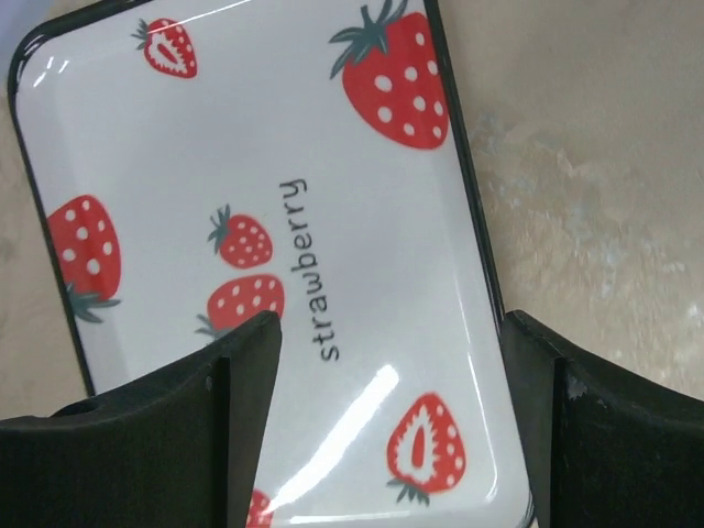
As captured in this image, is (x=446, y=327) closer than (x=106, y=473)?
No

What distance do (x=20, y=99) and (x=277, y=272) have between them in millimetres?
201

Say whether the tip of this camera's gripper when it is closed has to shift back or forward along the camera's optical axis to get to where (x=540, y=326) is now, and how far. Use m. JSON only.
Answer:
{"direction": "back", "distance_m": 0.025}

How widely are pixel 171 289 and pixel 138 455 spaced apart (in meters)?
0.250

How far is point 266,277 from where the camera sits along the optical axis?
0.288m

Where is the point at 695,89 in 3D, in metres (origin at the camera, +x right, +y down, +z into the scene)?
(0.170, -0.086, 0.218)

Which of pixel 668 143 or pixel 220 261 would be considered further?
pixel 220 261

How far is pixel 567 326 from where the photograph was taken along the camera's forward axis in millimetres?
245

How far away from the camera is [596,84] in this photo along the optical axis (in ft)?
0.758

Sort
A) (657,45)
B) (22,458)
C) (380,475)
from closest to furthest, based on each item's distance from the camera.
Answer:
(22,458) → (657,45) → (380,475)

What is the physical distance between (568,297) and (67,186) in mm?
313

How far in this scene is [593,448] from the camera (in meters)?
0.080

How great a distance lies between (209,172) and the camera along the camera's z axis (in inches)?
11.49

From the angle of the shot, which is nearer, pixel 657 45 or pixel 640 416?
pixel 640 416

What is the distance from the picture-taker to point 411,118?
25.6 centimetres

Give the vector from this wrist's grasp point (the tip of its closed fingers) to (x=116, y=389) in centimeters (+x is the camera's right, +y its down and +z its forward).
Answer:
(-5.6, 0.5, -5.9)

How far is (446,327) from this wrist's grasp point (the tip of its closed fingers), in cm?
11.9

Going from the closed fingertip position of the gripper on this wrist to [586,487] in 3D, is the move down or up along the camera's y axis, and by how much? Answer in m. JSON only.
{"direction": "down", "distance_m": 0.023}

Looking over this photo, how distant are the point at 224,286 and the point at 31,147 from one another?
0.158 meters

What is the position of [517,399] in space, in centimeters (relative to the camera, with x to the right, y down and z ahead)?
(4.8, 3.9, 13.2)

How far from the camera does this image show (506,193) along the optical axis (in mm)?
248

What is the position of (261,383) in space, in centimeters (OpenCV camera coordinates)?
(-2.4, 3.2, 13.1)

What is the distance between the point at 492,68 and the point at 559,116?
43mm

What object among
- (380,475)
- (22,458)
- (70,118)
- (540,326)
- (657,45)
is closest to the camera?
(22,458)

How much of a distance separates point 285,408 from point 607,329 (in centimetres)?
19.1

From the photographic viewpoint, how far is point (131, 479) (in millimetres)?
70

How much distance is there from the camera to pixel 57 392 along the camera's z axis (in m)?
0.343
